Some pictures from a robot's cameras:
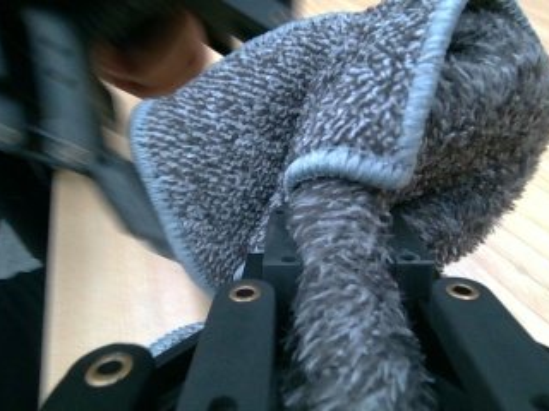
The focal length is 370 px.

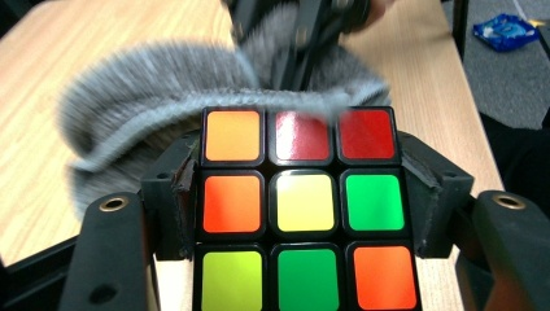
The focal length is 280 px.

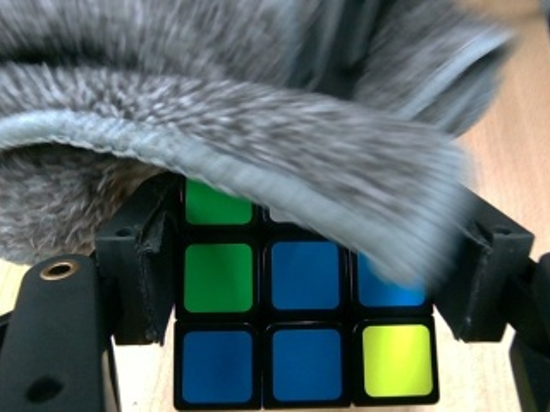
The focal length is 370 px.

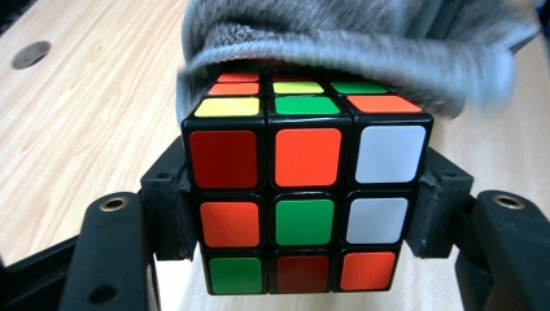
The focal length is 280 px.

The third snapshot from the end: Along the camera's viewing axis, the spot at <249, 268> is 0.076 m out.
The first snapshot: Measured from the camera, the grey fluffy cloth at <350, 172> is 0.080 m away.
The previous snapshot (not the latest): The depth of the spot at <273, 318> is 0.085 m.
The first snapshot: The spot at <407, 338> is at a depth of 0.065 m.
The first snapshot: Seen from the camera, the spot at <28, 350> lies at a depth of 0.257 m.
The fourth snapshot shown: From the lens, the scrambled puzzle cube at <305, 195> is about 0.077 m away.
